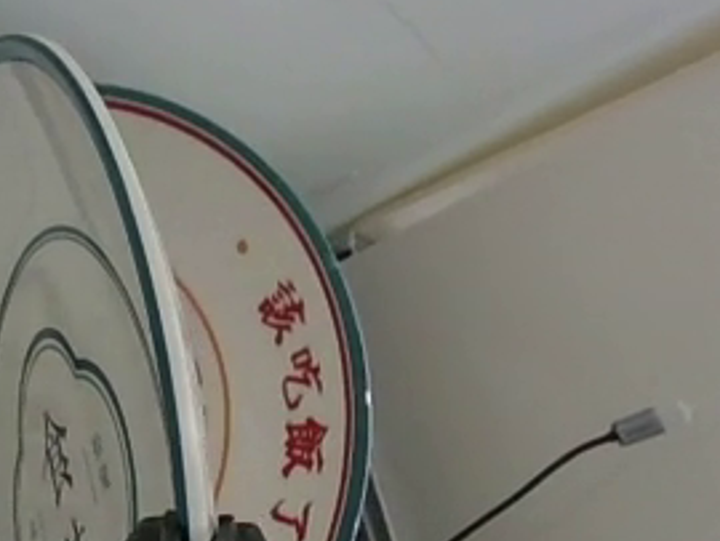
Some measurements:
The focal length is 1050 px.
I need to know: is the whitish plate seen at (x=22, y=390) over 11 in from the camera? (Y/N)
(Use 'n/a' if it's out of view.)
N
At what distance from the camera does the spot at (x=324, y=131) appear? Give it in inches.
That's 31.8 in.
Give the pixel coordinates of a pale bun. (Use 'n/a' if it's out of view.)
n/a
Give me the range from the camera to the spot at (x=462, y=329). Give it in inches.
Somewhere near 35.7 in.
Locate a striped plate and estimate the distance from the camera (inches). (Use 'n/a' if it's out of view.)
(x=289, y=377), 10.8 in
